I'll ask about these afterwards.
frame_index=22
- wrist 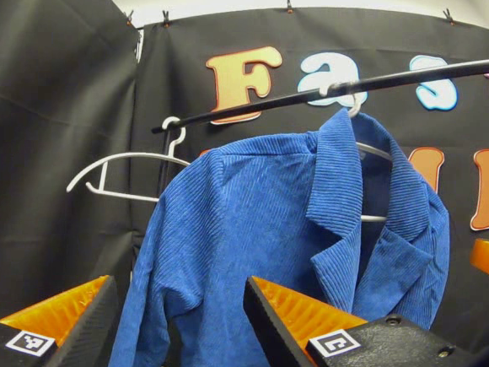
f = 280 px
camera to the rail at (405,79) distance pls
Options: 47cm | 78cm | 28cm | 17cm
28cm
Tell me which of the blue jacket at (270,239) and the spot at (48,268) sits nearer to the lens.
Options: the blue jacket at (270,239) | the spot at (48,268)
the blue jacket at (270,239)
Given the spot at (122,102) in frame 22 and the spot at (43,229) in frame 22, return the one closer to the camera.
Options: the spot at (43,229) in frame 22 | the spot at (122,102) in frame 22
the spot at (43,229) in frame 22
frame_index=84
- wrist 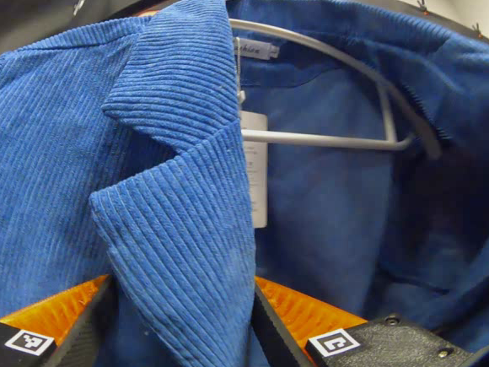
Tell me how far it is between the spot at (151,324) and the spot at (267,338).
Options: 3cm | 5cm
5cm
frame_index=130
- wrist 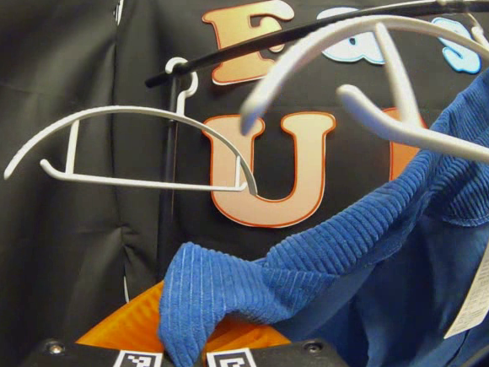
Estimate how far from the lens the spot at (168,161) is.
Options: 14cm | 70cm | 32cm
32cm
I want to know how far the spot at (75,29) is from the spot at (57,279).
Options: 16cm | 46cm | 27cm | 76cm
76cm
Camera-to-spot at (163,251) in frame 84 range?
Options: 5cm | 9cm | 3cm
9cm
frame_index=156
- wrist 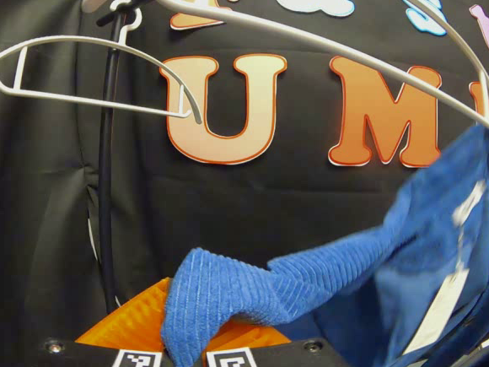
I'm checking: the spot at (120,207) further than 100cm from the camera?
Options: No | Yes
No
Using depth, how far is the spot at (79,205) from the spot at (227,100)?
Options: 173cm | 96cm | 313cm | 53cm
53cm
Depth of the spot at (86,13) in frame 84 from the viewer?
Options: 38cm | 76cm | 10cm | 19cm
76cm
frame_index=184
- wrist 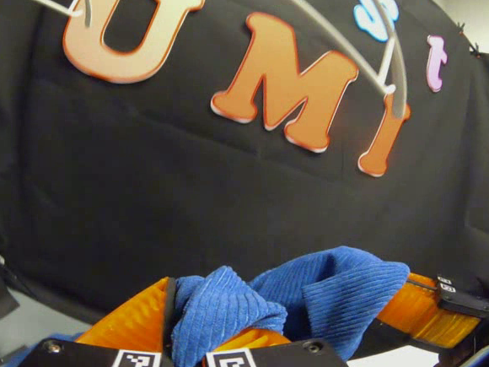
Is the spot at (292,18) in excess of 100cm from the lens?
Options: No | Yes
No
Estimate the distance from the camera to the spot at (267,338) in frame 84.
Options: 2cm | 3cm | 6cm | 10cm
10cm
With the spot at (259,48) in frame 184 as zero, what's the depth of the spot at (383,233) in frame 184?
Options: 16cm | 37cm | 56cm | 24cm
24cm
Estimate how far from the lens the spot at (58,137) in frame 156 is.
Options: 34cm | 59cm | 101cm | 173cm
59cm
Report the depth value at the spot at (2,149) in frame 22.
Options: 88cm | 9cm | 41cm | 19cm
41cm
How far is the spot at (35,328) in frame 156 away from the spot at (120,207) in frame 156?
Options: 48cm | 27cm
48cm
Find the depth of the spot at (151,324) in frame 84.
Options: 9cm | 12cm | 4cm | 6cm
9cm
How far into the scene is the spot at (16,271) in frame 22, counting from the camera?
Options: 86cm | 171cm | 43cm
43cm
